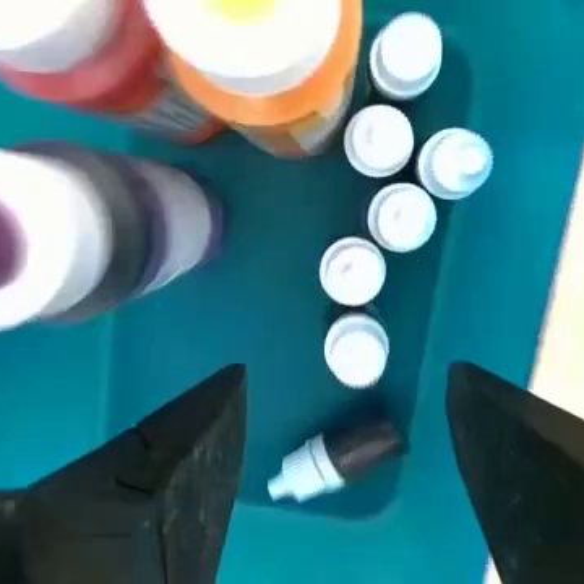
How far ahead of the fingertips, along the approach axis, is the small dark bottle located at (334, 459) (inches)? 1.8
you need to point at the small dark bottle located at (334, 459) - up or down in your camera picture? down
